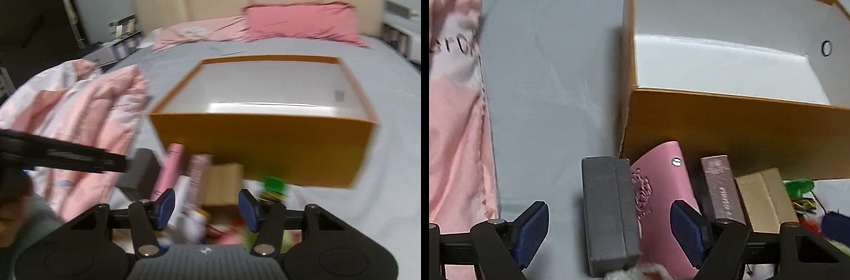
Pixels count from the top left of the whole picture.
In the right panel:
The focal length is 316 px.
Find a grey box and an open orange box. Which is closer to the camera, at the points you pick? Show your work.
Grey box: at (609, 213), depth ≈ 20.5 cm
Open orange box: at (756, 142), depth ≈ 22.9 cm
Comparison: 20.5 < 22.9
Closer: grey box
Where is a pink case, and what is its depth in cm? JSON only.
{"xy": [661, 201], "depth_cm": 21.5}
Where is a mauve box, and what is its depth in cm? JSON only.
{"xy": [720, 190], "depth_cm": 22.8}
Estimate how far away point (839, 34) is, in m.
0.327
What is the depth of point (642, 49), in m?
0.391
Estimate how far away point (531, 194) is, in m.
0.272
